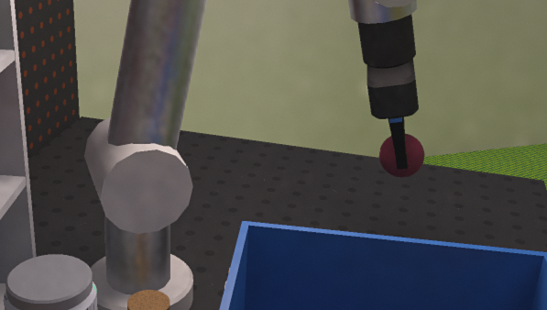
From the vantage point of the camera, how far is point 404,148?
90.5 centimetres

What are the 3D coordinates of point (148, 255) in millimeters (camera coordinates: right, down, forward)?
(-141, 114, 827)

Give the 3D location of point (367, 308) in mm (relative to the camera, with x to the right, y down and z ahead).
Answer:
(84, 137, 663)

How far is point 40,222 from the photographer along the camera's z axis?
1042mm

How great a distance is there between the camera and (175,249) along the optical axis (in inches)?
39.47

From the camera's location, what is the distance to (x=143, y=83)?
2.440 ft

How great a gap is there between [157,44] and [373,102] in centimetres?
26.5

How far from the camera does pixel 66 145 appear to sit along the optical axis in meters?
1.28

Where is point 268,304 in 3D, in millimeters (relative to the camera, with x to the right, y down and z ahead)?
(-5, 136, 672)

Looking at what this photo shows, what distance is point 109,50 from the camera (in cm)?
269.5

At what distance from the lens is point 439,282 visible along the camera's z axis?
0.65 m

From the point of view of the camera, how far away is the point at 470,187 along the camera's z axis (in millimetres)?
1230

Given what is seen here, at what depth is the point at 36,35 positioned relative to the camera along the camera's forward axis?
120.7cm
